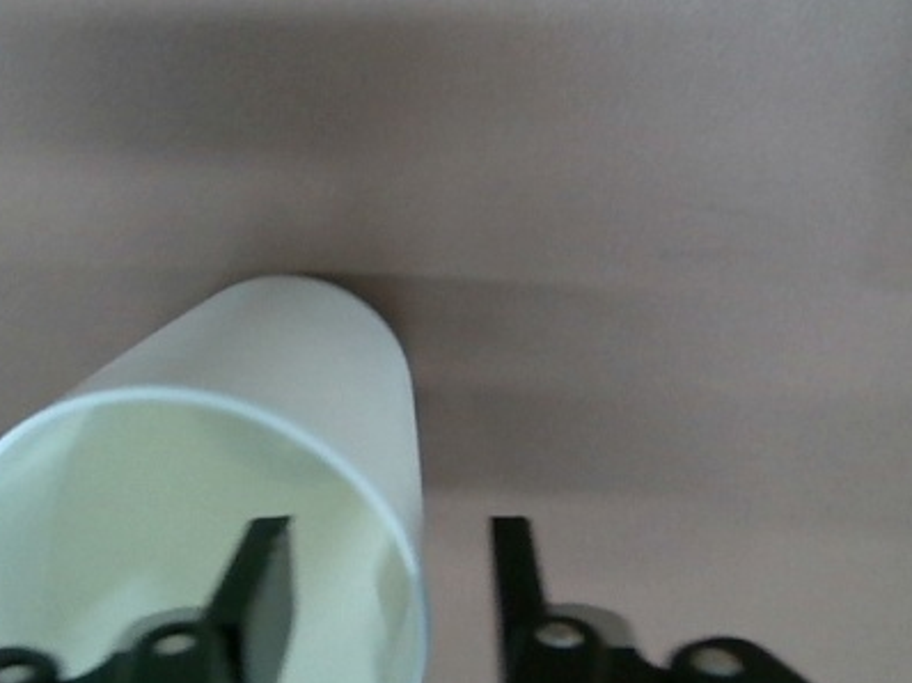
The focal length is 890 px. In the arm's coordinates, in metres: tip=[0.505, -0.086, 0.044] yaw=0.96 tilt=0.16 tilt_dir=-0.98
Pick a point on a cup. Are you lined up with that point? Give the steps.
Cup: at (99, 521)
Going straight down, the gripper lands at: (388, 562)
Gap right in the picture ~ -0.055 m
Gap up in the picture ~ 0.005 m
Picture right, in the arm's axes = (cos(yaw), sin(yaw)) = (cos(0.96), sin(0.96)) = (0.574, 0.819)
Picture up, in the arm's axes = (-sin(yaw), cos(yaw)) = (-0.819, 0.574)
Move = gap right * picture right + gap up * picture up = -0.055 * (0.574, 0.819) + 0.005 * (-0.819, 0.574) = (-0.036, -0.042) m
Target = tip + move = (0.505, -0.086) + (-0.036, -0.042) = (0.469, -0.128) m
Distance to move = sqrt((-0.036)**2 + (-0.042)**2) = 0.055 m
Lined up (within 0.02 m)? 0.055 >= 0.02, so no
